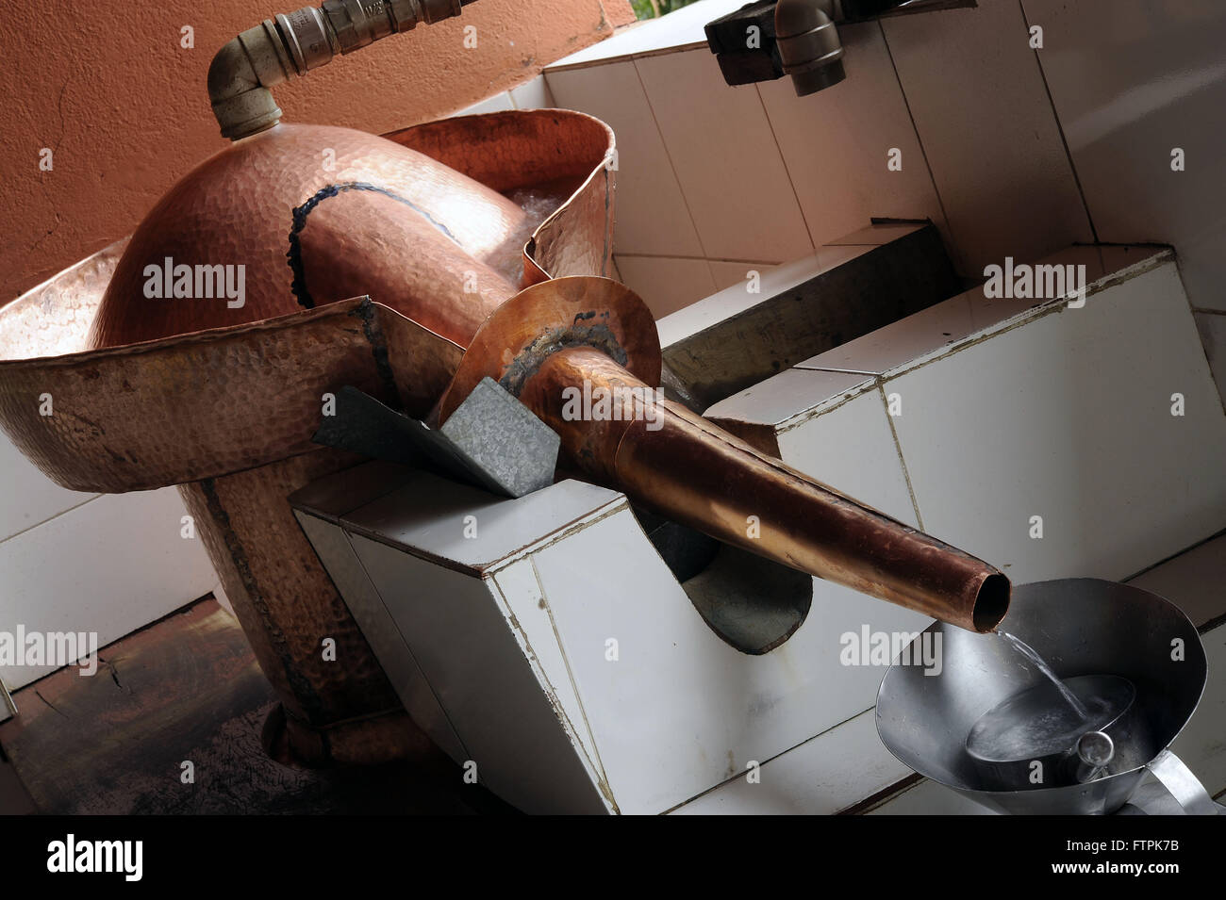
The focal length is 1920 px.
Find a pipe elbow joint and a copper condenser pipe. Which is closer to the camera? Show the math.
Pipe elbow joint: at (243, 87), depth ~ 185.1 cm
Copper condenser pipe: at (752, 494), depth ~ 147.3 cm
Comparison: 147.3 < 185.1
Answer: copper condenser pipe
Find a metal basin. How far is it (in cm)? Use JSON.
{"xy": [1070, 651], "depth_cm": 147.4}
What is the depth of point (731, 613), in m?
1.670
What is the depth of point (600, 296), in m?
1.679
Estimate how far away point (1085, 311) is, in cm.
177.2
